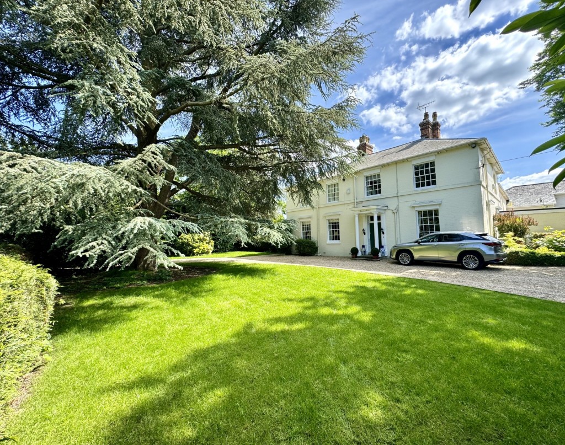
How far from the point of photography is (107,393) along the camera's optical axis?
305 cm

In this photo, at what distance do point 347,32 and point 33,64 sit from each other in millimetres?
8410

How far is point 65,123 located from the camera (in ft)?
18.9

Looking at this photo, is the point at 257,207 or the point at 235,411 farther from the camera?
the point at 257,207

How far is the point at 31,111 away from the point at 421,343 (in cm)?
1153

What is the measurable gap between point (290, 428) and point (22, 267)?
13.7 feet

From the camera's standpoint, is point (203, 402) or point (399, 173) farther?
point (399, 173)

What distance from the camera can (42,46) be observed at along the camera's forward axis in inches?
216

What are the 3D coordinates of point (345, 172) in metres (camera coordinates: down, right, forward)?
(-1.86, 2.36, 9.85)

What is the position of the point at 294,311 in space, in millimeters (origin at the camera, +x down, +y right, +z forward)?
(1747, 233, 5184)

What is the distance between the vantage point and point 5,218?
509 cm

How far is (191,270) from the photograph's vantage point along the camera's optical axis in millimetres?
10031

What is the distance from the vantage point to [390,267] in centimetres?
1073

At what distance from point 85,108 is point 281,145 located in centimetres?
564

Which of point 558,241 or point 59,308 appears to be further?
point 558,241

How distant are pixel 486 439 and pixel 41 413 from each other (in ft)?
14.6

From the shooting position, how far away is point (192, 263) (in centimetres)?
1257

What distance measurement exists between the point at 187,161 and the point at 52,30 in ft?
12.2

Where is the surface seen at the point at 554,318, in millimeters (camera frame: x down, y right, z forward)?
(1684, 4775, 4621)

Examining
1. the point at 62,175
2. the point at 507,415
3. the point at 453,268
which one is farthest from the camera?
the point at 453,268

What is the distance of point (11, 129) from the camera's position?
7441 millimetres

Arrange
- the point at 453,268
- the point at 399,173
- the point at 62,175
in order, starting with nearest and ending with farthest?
the point at 62,175 → the point at 453,268 → the point at 399,173

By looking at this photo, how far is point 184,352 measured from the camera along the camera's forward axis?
383 cm
